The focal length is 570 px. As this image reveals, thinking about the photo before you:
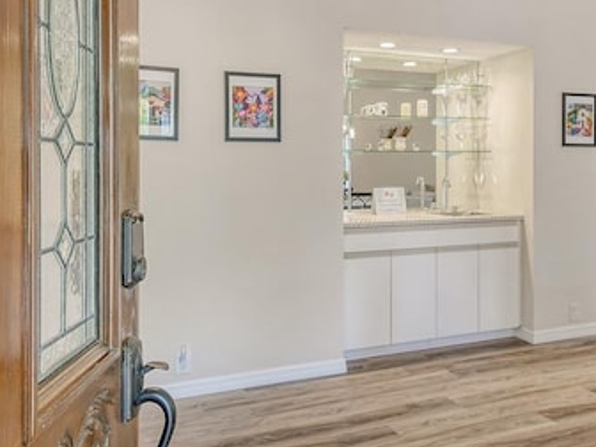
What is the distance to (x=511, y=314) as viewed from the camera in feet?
13.7

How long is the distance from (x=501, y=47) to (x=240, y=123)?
6.69ft

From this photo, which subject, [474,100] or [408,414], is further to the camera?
[474,100]

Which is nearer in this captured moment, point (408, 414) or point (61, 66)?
point (61, 66)

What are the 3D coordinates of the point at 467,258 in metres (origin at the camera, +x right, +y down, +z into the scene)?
(1.23, 0.25, 4.07)

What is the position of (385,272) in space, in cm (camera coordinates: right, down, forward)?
(61, 33, 391)

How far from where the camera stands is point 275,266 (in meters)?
3.59

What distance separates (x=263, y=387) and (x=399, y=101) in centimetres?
233

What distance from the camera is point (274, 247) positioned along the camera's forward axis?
11.8 ft

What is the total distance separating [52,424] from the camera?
0.64 meters

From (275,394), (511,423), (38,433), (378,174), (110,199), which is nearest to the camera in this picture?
(38,433)

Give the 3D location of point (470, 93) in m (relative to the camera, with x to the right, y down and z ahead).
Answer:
(1.42, -1.07, 4.50)

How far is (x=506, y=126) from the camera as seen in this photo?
428cm

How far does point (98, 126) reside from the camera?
30.8 inches

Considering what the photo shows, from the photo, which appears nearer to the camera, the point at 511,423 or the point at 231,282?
the point at 511,423

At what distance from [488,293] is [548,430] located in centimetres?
144

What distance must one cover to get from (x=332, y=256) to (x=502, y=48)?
2.03 meters

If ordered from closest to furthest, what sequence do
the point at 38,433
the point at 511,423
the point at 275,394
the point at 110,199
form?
the point at 38,433 < the point at 110,199 < the point at 511,423 < the point at 275,394

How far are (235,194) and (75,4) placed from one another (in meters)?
2.78

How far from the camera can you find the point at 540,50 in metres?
3.97

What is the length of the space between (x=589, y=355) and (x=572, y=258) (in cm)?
74

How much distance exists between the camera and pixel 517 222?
414cm

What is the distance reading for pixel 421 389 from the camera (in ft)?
11.1
